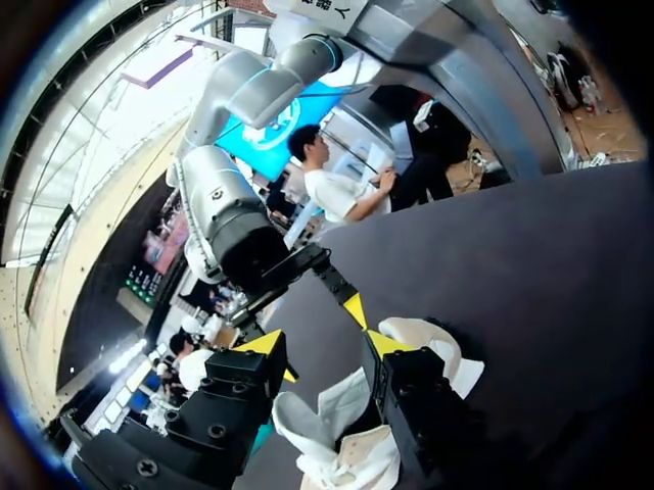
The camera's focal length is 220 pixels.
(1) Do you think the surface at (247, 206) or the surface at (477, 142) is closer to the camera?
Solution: the surface at (247, 206)
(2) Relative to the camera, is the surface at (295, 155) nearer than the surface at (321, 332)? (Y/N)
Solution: N
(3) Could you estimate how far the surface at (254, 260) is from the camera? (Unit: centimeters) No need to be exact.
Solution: about 20 centimeters
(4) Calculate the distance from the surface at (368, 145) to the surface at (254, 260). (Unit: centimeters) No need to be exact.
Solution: about 260 centimeters
